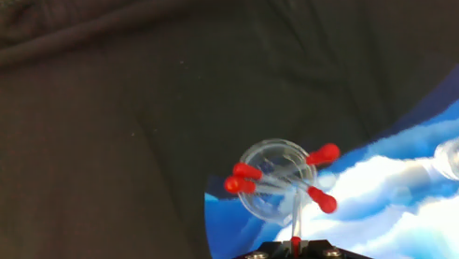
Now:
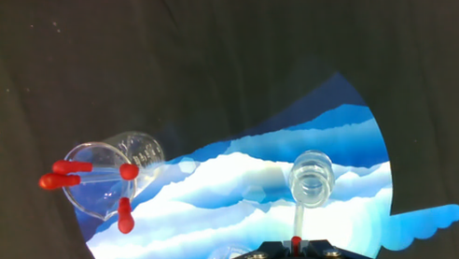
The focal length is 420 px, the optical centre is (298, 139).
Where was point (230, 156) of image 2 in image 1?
[369, 162]
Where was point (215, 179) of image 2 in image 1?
[358, 188]
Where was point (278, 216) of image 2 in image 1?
[429, 216]
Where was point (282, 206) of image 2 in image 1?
[430, 203]
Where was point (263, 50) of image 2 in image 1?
[386, 55]
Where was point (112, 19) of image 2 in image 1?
[240, 49]
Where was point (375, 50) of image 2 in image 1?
out of view
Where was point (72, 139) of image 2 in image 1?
[206, 173]
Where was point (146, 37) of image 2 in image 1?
[274, 61]
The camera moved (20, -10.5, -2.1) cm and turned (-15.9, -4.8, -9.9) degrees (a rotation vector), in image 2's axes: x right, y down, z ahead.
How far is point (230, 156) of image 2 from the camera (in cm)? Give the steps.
Match in image 1: (369, 162)
Lens distortion: small
With the camera's turn undone = (369, 162) rotated by (15.9, 4.8, 9.9) degrees = (413, 59)
Disparity in x = 413 - 230 = 183 px
Pixels from centre = 413 - 298 = 115 px
Depth = (focal length * move right - pixels from centre * move ahead) / disparity = (420 * 20 - 115 * (-2.1)) / 183 = (8400 - (-241.5)) / 183 = 8641.5 / 183 = 47.2 cm
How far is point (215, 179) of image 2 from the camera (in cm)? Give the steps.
Match in image 1: (358, 188)
Lens distortion: small
With the camera's turn undone = (358, 188) rotated by (15.9, 4.8, 9.9) degrees = (395, 84)
Disparity in x = 395 - 215 = 180 px
Pixels from centre = 395 - 298 = 97 px
Depth = (focal length * move right - pixels from centre * move ahead) / disparity = (420 * 20 - 97 * (-2.1)) / 180 = (8400 - (-203.7)) / 180 = 8603.7 / 180 = 47.8 cm
